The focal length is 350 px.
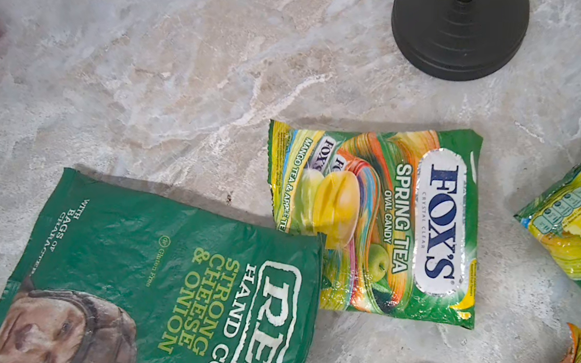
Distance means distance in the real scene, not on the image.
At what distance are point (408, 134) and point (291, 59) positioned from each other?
5.27 inches

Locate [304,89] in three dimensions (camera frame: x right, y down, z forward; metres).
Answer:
(0.015, -0.072, 0.322)

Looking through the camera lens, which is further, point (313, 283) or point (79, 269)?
point (79, 269)

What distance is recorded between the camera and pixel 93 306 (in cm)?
27.3

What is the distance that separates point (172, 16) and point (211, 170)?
6.04 inches

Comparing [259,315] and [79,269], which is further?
[79,269]

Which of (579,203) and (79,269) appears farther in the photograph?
(79,269)

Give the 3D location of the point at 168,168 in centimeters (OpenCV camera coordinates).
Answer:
(-10.0, -0.7, 32.7)

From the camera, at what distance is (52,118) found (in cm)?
36.9

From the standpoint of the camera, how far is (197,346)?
0.25m

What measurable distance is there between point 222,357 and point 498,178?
24.1 cm

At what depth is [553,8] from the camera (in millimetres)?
295

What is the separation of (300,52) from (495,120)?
0.586 ft

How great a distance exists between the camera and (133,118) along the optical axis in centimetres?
35.0

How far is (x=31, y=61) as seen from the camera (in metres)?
0.40

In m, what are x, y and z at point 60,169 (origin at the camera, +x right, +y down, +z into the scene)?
(-0.194, -0.005, 0.350)

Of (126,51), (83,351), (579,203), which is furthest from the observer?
(126,51)

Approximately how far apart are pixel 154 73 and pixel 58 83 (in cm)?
9.1

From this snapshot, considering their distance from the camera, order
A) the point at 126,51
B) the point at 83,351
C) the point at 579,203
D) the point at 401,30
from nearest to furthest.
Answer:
the point at 579,203 → the point at 83,351 → the point at 401,30 → the point at 126,51

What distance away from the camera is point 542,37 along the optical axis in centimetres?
28.9

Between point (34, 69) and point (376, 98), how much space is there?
320 mm

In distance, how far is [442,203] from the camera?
231 mm

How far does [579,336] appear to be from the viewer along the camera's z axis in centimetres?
18.9
